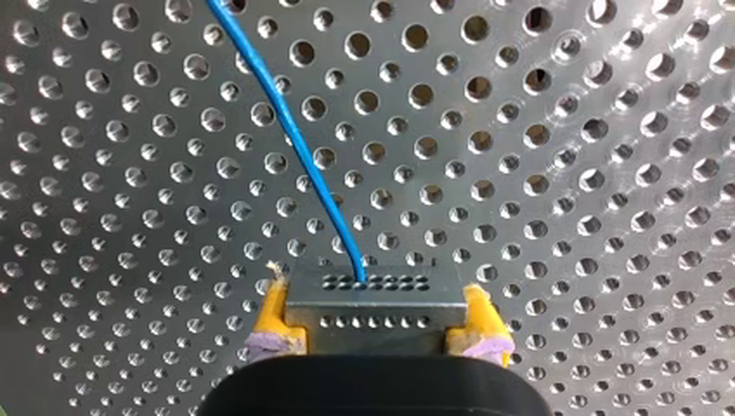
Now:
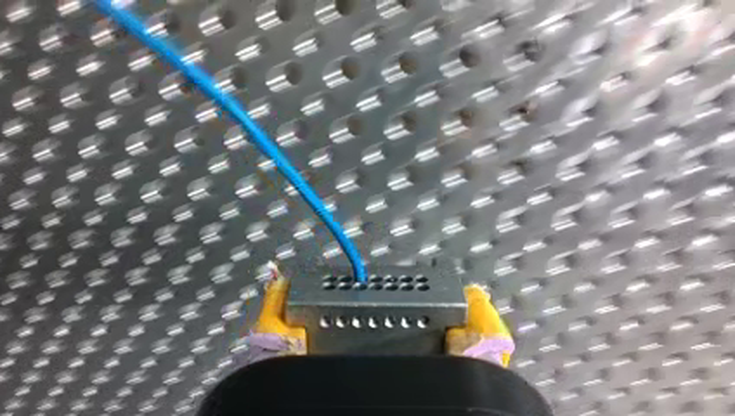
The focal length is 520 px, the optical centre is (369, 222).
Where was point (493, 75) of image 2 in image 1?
out of view
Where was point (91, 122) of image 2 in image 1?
[198, 37]
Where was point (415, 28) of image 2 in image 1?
out of view
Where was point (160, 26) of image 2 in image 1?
out of view
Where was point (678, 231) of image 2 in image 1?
out of view
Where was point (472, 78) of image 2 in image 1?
out of view
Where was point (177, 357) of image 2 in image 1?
hidden
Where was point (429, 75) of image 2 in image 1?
out of view
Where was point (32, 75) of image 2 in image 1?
out of view
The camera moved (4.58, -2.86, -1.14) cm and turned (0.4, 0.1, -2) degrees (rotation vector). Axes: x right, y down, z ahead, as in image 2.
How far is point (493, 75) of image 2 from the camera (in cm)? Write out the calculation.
Match in image 1: out of view, so can't triangulate
Depth ≈ 17.2 cm
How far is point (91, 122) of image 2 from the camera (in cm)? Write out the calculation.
Match in image 1: (198, 37)
Lens distortion: small
With the camera's turn undone = (198, 37) rotated by (-0.4, -0.1, 2) degrees = (204, 35)
Disparity in x = 204 - 91 = 113 px
Pixels from centre = 204 - 369 = -165 px
Depth = (focal length · move right - pixels from centre · move ahead) / disparity = (520 · 4.58 - (-165) · (-1.14)) / 113 = (2381.6 - 188.1) / 113 = 2193.5 / 113 = 19.4 cm
